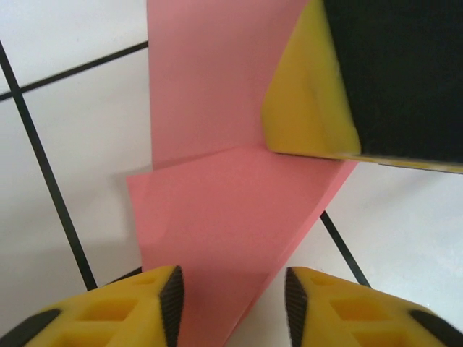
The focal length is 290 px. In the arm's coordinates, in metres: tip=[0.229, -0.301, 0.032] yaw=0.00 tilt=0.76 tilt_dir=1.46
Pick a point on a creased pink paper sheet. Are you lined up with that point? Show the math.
Creased pink paper sheet: at (231, 209)
Going straight down, the gripper lands at: (228, 276)
Offset right in the image ≈ 0.002 m
Offset up in the image ≈ 0.027 m
Image right, in the arm's axes = (cos(yaw), sin(yaw)) = (cos(0.00), sin(0.00)) = (1.000, 0.000)
Image up, in the arm's axes = (-sin(yaw), cos(yaw)) = (0.000, 1.000)
Move = offset right * image right + offset up * image up = 0.002 * (1.000, 0.000) + 0.027 * (0.000, 1.000) = (0.002, 0.027) m
New position = tip + move = (0.229, -0.301) + (0.002, 0.027) = (0.231, -0.274) m
Length of the move = sqrt(0.002^2 + 0.027^2) = 0.027 m
Lined up (within 0.02 m)? 0.027 >= 0.02, so no
